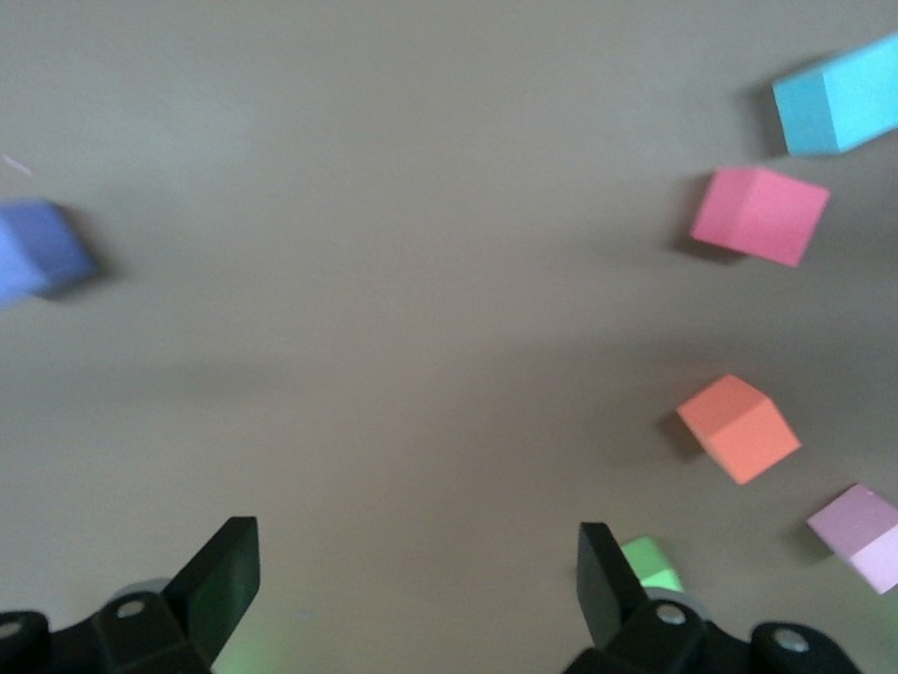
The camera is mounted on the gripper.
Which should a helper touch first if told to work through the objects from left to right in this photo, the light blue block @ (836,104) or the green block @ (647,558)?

the green block

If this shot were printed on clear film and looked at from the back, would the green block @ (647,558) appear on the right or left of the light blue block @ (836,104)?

right

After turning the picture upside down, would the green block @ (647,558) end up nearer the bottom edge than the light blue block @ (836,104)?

no

